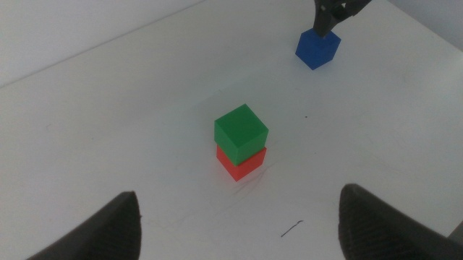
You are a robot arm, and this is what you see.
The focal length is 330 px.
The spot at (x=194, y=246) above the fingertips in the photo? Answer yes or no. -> No.
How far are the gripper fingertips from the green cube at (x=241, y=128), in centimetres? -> 29.1 cm.
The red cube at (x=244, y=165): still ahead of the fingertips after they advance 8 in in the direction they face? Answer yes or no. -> Yes.
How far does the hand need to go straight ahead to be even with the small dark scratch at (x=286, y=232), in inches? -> 10.6 in.
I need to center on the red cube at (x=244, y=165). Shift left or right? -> Right.
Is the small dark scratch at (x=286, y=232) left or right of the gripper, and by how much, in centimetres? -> 7.2 cm to the right.
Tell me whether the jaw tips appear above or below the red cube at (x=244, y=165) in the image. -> Below.
